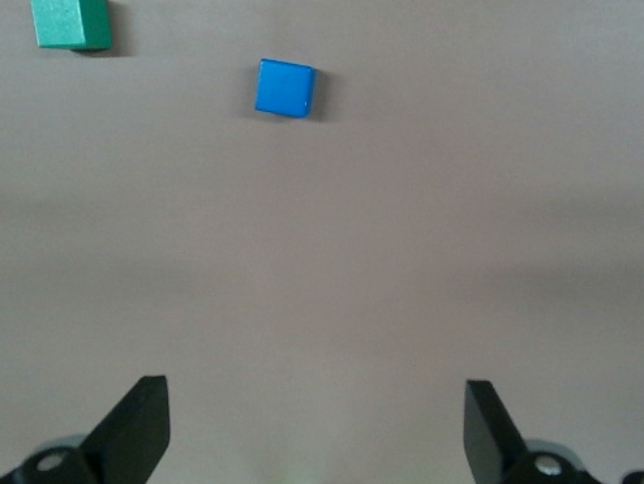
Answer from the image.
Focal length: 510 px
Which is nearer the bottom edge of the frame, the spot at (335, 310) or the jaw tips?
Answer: the jaw tips
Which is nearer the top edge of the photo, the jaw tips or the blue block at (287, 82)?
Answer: the blue block at (287, 82)
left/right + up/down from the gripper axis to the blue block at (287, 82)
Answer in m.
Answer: 0.050 left, 0.141 up
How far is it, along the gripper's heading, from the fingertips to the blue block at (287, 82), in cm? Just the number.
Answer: 33.3
